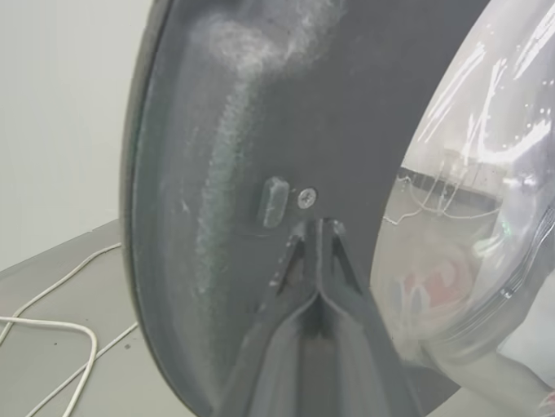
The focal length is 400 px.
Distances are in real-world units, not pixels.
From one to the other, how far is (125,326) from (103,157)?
36.3 cm

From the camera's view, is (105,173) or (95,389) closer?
(95,389)

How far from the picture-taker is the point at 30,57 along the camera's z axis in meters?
0.776

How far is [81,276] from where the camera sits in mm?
919

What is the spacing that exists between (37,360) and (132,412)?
218mm

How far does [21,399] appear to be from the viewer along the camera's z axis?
27.09 inches

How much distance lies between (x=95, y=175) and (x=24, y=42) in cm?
28.3

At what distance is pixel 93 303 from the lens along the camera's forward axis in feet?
2.779

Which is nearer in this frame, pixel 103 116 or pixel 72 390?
pixel 72 390

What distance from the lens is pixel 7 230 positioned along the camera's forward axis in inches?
35.58

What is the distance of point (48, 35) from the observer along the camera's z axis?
30.38 inches

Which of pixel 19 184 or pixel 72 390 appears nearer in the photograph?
pixel 72 390

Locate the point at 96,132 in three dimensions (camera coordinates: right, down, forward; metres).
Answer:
(-0.373, -0.158, 0.890)

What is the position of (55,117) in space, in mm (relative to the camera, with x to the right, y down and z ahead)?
(-432, -179, 842)

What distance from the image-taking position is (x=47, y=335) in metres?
0.792

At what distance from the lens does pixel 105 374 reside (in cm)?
71.3

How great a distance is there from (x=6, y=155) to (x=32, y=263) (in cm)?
25.5

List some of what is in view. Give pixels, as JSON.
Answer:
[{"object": "washing machine door", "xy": [308, 85]}, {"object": "white cable", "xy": [22, 379]}, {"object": "small screw", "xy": [306, 198]}]
